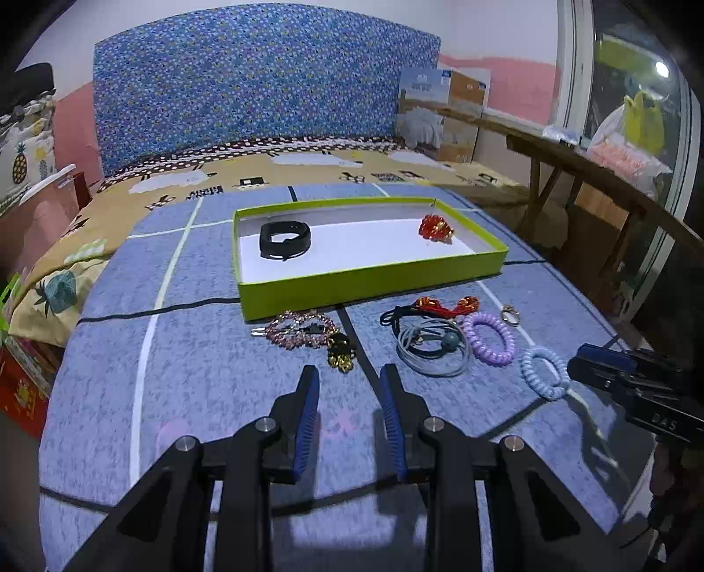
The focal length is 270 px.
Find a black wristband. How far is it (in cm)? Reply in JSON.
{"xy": [287, 249], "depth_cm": 25.2}
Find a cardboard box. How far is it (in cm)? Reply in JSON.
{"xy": [443, 137], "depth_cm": 111.2}
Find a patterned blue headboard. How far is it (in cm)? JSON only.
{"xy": [221, 100], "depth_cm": 92.9}
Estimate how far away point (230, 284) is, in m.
0.226
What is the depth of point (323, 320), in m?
0.195
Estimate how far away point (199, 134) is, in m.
0.999
